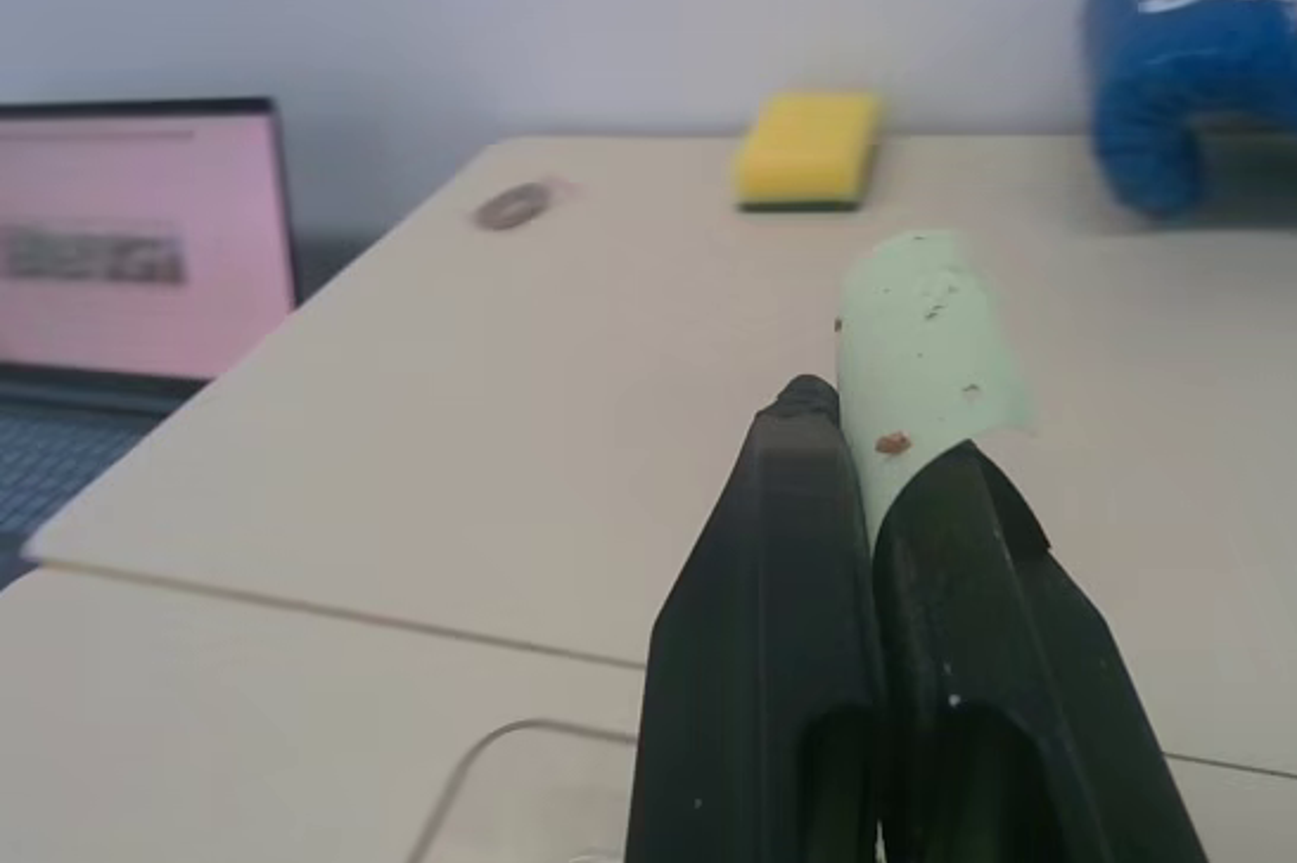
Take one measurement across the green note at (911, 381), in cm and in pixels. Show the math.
True size ≈ 1.5 cm
Endpoints: (840, 399), (1011, 358)
Apparent size = √((1011 - 840)² + (399 - 358)²) = 176 px
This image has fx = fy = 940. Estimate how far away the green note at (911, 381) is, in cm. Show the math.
Depth = focal length × true size / apparent size = 940 × 1.5 / 176 = 8.0 cm
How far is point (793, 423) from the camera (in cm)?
7.8
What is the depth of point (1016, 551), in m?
0.07
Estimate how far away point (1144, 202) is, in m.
0.41
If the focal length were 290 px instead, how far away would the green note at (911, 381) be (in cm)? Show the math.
Depth = focal length × true size / apparent size = 290 × 1.5 / 176 = 2.5 cm
